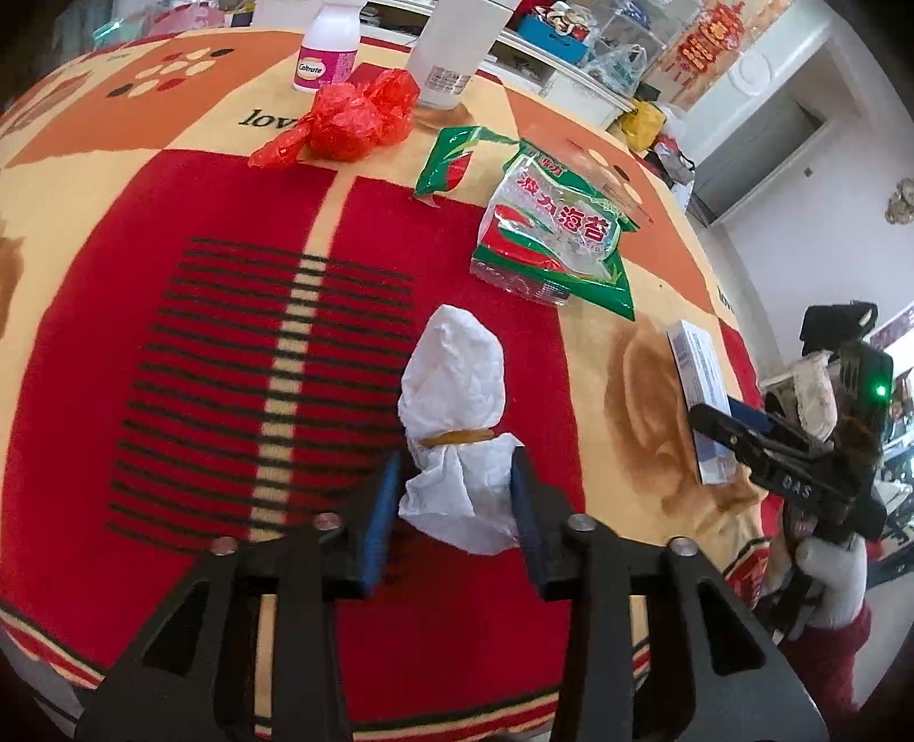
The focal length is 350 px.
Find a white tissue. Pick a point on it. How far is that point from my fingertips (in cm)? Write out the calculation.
Where the fingertips would meet: at (451, 464), depth: about 13.1 cm
White tissue: at (458, 500), depth: about 9.8 cm
Forward = object depth - fingertip depth = 9.8 - 13.1 = -3.3 cm
Right of the fingertips: about 0.2 cm
Down from the fingertips: about 0.2 cm
Distance = sqrt(forward^2 + right^2 + down^2) = sqrt((-3.3)^2 + 0.2^2 + 0.2^2) = 3.3 cm
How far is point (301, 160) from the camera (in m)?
0.169
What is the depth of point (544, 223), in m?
0.188
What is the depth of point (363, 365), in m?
0.136
